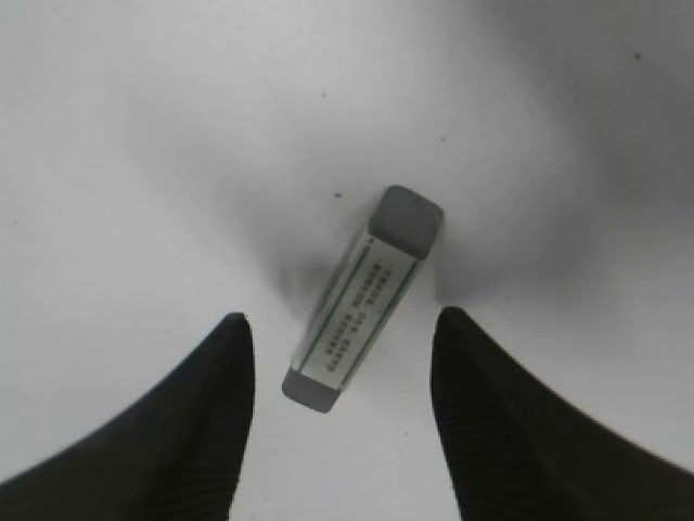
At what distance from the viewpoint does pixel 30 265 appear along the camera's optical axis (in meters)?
0.147

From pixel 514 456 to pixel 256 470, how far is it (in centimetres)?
11.9

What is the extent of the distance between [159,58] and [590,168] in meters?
0.101

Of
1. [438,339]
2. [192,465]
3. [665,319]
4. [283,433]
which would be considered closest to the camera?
[192,465]

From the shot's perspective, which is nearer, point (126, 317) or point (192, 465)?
point (192, 465)

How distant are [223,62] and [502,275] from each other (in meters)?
0.084

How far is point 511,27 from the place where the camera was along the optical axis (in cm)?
11.2

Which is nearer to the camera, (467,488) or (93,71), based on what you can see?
(467,488)

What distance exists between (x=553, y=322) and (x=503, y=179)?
0.042 m

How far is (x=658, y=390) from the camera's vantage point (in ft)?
0.469

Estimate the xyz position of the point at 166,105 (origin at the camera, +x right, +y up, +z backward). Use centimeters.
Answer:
(-4.3, 3.2, -12.6)

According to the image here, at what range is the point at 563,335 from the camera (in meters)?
0.139

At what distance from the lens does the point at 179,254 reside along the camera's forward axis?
141 millimetres

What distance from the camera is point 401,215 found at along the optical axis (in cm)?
12.4

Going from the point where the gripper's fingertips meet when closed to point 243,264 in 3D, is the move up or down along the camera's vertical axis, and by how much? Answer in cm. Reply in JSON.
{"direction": "up", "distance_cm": 1.9}

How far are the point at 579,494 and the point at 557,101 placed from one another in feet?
0.279

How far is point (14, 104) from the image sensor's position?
0.130 meters

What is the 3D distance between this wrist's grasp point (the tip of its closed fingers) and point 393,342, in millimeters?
28

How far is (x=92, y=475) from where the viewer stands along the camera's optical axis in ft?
0.210

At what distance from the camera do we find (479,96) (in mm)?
118

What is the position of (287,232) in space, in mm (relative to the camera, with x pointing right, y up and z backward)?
(-16, 2, -136)

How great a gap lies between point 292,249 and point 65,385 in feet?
0.284

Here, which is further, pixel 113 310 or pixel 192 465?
pixel 113 310

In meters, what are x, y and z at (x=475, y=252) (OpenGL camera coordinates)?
(0.031, -0.003, -0.133)

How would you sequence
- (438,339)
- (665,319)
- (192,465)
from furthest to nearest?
(665,319) → (438,339) → (192,465)

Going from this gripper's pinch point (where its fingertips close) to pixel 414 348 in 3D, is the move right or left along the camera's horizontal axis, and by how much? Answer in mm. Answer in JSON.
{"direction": "right", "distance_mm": 19}

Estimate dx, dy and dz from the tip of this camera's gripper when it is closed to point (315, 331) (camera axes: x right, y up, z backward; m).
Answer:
(-0.008, 0.002, -0.014)
